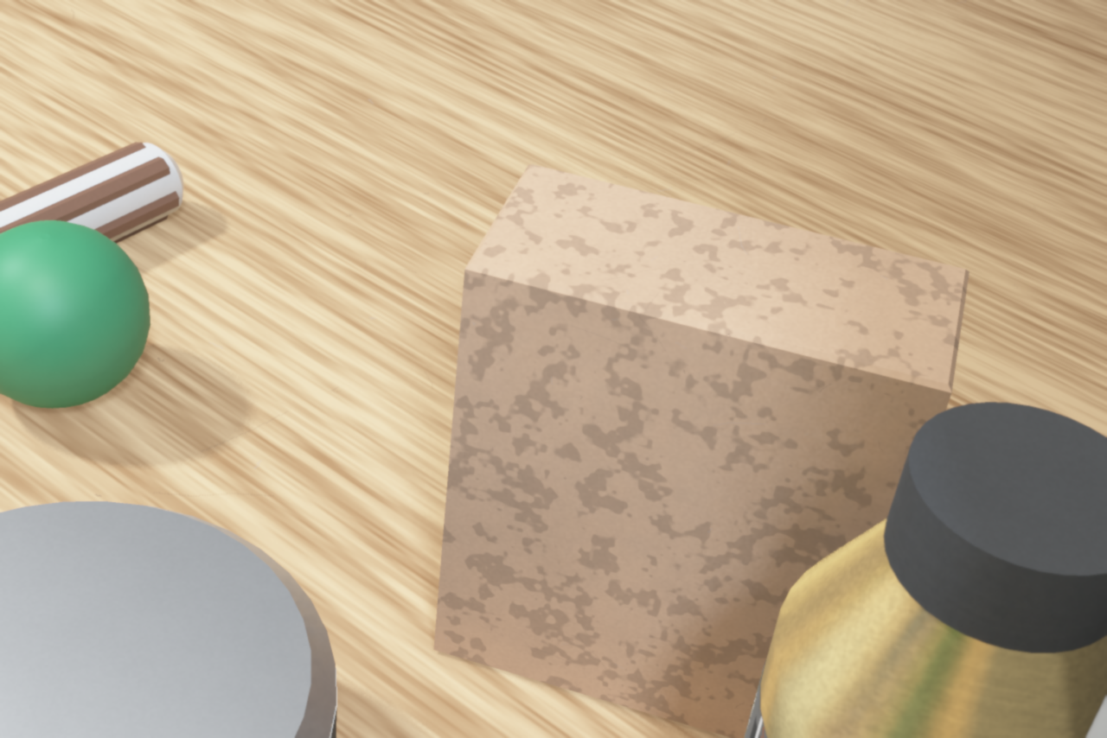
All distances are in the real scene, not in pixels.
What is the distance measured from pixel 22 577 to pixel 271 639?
43mm

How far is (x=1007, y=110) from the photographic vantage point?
1.629ft

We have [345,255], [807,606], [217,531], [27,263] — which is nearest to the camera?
[807,606]

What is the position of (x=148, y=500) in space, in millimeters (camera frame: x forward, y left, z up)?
(324, 83, -27)

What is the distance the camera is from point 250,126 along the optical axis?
44.2cm

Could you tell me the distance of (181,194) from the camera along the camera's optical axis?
0.395m

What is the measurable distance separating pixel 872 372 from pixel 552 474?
0.193 ft

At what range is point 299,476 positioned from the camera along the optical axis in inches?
13.14

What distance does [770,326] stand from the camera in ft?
0.786

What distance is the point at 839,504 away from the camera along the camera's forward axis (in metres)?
0.251

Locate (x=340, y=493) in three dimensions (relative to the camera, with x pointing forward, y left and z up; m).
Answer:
(0.331, 0.045, -0.026)

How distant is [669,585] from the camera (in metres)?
0.272

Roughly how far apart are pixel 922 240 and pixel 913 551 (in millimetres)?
258

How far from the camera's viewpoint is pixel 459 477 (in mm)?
271

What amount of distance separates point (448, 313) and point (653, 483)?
135mm

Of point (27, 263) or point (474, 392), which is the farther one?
point (27, 263)

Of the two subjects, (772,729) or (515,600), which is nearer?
(772,729)
